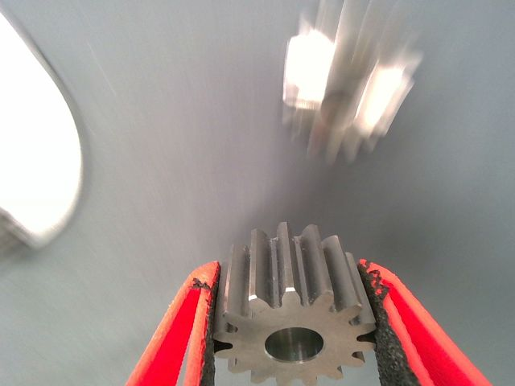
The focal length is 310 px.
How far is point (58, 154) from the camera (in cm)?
14.8
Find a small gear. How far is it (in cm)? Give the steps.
Position in the image: (294, 317)
Edges: (217, 304), (368, 304)
Span in pixels = 368 - 217 = 151 px
True span ≈ 3.9 cm
Distance from the camera = focal length * true span / span in pixels = 310 * 3.9 / 151 = 8.0 cm
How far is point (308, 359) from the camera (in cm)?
8.3
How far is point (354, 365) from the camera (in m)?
0.085
